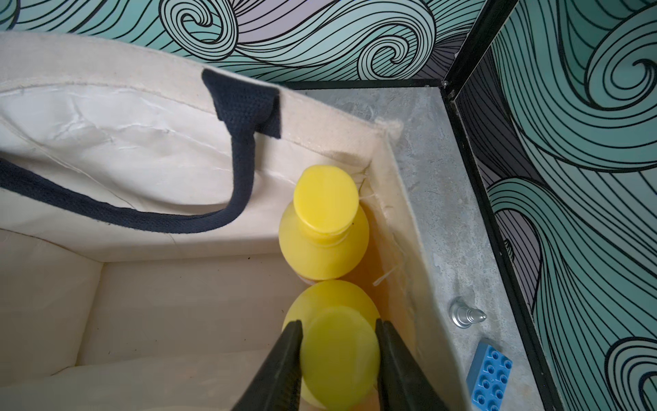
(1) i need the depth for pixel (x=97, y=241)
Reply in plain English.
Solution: Pixel (x=97, y=241) sits about 23.6 cm away.
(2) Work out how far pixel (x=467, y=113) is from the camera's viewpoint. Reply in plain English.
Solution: Somewhere near 47.8 cm.
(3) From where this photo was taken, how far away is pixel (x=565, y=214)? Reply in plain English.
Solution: 31.1 cm.
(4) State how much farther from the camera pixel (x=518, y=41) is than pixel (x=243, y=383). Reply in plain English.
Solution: I'd say 11.3 cm.
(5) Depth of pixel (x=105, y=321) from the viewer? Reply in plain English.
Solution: I'd say 26.6 cm.
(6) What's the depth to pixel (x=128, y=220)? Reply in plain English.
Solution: It's about 17.3 cm away.
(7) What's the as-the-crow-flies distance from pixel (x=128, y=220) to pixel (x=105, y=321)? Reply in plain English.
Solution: My estimate is 18.5 cm.
